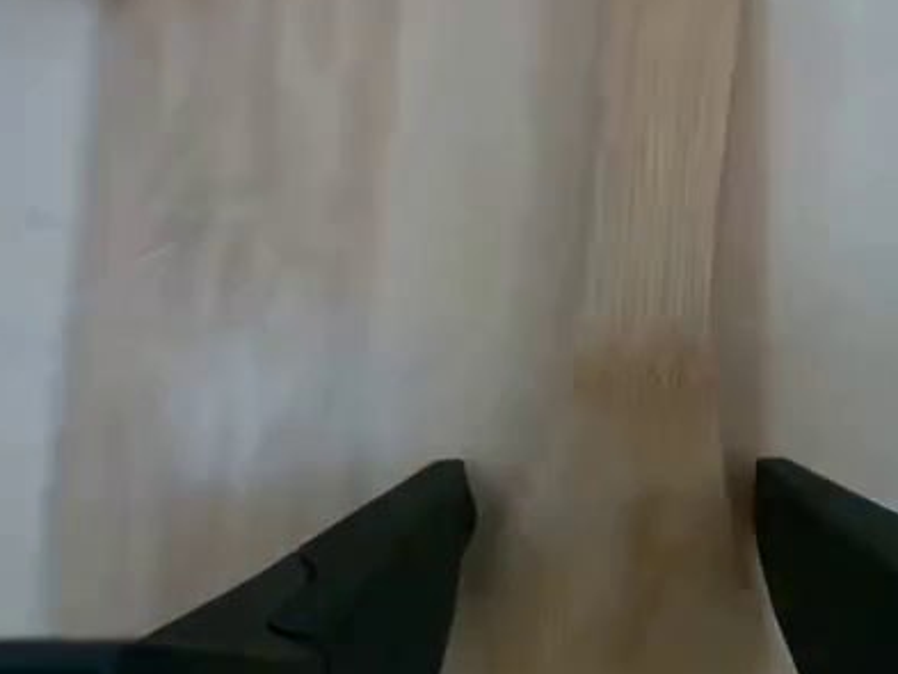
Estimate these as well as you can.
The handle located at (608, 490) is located 0.9 centimeters from the end effector's fingertips.
